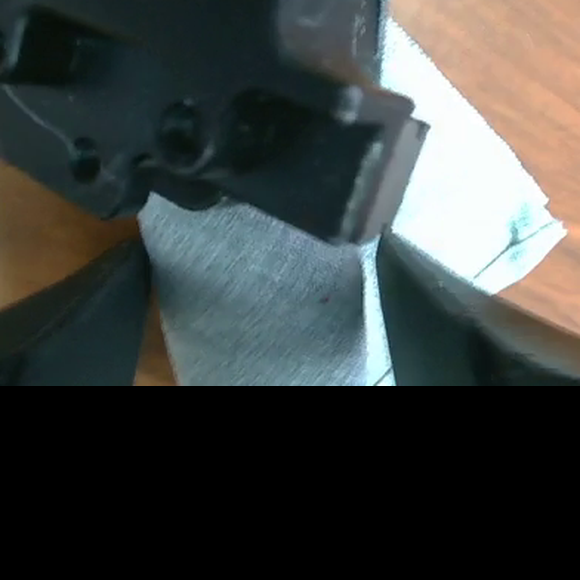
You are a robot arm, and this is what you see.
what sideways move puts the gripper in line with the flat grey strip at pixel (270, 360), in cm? right: 0.2
